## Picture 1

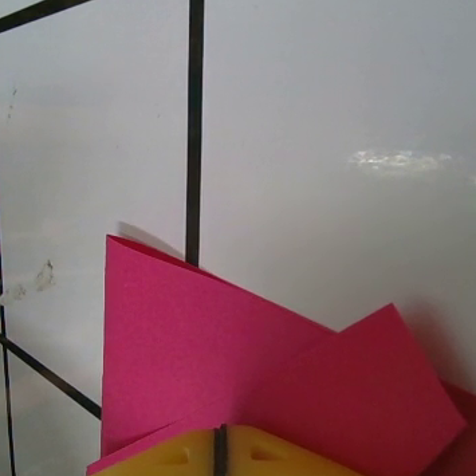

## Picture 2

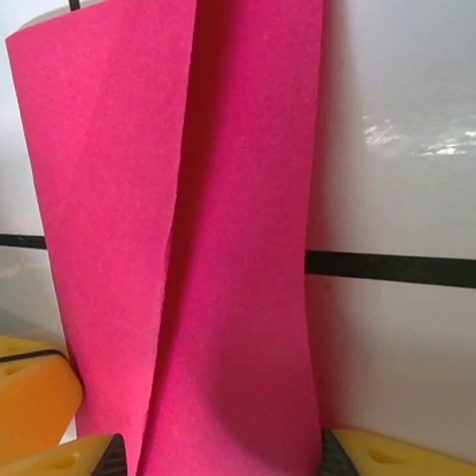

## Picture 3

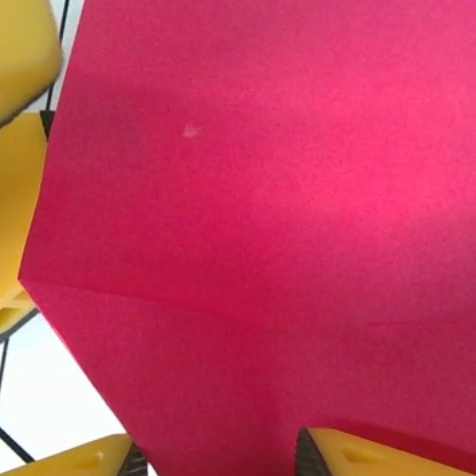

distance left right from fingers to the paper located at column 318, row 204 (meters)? 0.020 m to the right
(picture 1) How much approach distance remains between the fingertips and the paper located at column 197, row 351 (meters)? ~0.014 m
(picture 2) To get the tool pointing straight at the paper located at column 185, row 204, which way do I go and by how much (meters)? 0.007 m to the left, 0.038 m up
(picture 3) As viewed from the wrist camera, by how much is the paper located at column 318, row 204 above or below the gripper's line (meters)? 0.034 m up
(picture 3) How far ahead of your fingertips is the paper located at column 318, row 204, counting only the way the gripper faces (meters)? ~0.036 m
